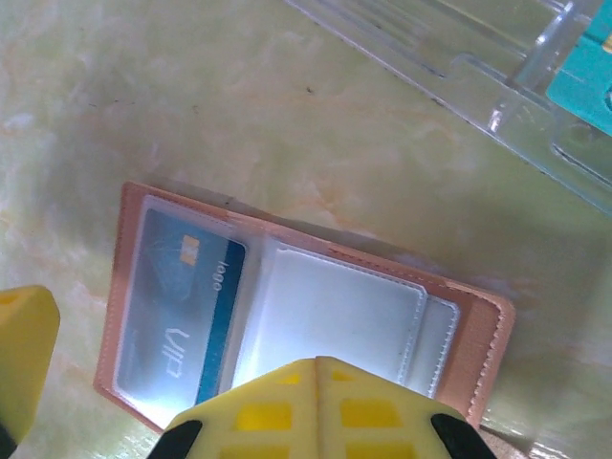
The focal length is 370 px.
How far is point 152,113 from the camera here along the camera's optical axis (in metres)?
0.167

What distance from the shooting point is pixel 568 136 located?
0.100 metres

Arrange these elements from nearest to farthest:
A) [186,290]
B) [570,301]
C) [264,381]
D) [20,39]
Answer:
1. [264,381]
2. [570,301]
3. [186,290]
4. [20,39]

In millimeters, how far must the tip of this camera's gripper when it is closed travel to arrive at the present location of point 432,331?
45

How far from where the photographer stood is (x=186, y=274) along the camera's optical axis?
15.1 cm

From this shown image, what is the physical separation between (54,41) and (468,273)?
0.765ft

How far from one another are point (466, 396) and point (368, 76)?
0.107 meters

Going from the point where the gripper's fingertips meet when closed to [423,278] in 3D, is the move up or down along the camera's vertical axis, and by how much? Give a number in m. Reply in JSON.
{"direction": "up", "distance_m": 0.021}

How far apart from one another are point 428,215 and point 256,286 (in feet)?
0.221

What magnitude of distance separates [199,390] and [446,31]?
0.517 feet

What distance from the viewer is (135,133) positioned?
0.172 meters

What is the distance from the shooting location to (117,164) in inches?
7.02

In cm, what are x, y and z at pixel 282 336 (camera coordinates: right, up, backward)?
(-1.0, -3.9, -13.7)

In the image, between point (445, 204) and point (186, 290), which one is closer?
point (445, 204)

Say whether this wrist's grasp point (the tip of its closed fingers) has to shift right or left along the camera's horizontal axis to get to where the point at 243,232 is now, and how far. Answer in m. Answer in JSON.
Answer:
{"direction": "left", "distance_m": 0.027}

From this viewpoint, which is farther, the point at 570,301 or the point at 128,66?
the point at 128,66

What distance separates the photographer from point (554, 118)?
0.102 m

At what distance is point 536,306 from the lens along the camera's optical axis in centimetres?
10.5

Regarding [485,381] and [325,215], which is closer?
[485,381]

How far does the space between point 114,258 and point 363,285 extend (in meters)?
0.126

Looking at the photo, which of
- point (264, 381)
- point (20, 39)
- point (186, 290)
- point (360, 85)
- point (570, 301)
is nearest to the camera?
point (264, 381)

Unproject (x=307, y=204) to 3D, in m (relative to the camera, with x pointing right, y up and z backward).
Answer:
(0.000, 0.009, -0.135)

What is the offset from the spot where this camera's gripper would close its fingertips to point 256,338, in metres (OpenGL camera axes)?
(-0.021, -0.005, -0.048)

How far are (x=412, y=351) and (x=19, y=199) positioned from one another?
0.757 feet

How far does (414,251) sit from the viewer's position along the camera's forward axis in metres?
0.119

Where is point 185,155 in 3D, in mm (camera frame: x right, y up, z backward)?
(-53, 32, -159)

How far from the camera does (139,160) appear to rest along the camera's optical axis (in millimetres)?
172
